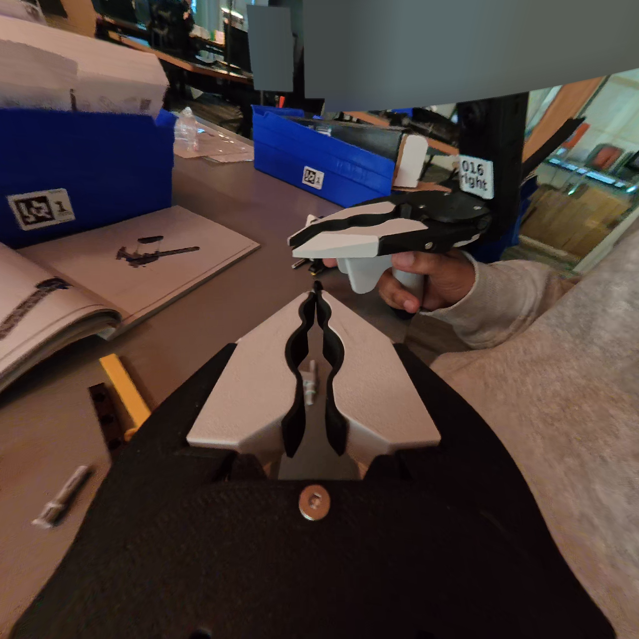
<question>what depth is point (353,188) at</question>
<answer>The camera is 49.1 centimetres from point (353,188).</answer>
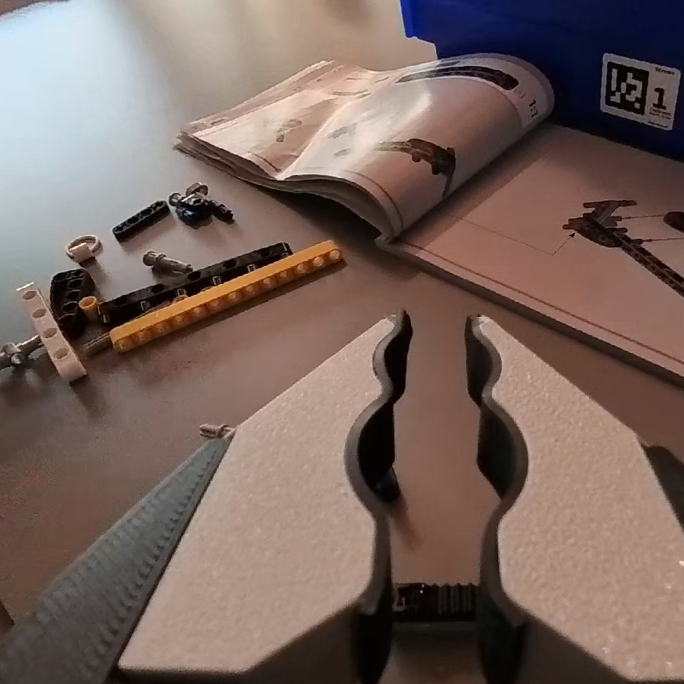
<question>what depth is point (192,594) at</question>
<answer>The camera is 7.3 centimetres from point (192,594).</answer>
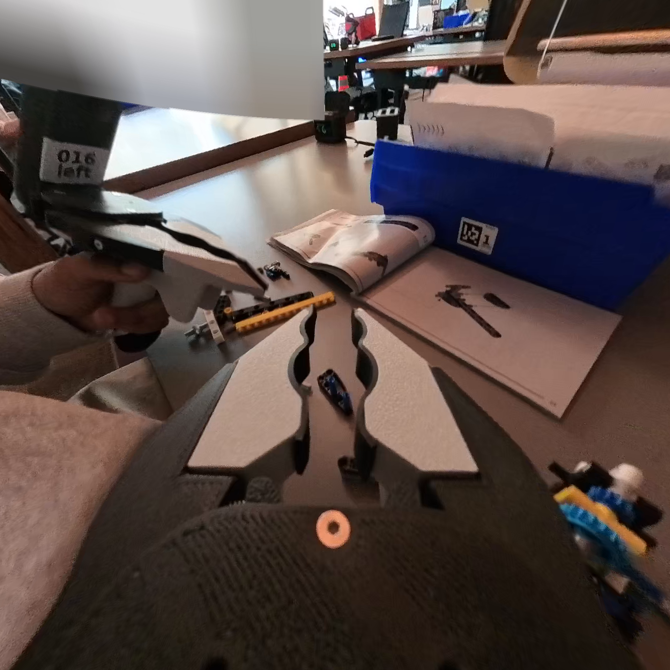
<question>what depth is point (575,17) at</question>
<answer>The camera is 29.9 centimetres from point (575,17).</answer>
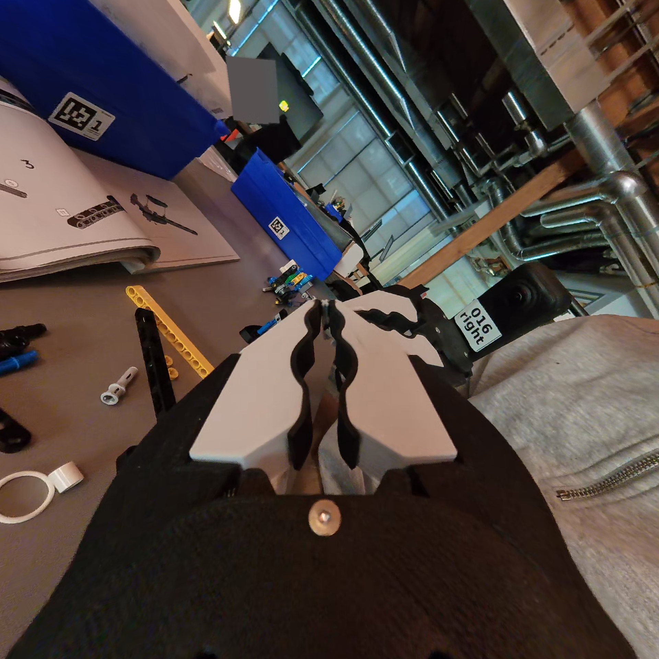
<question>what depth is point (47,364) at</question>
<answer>The camera is 12.5 centimetres from point (47,364).</answer>
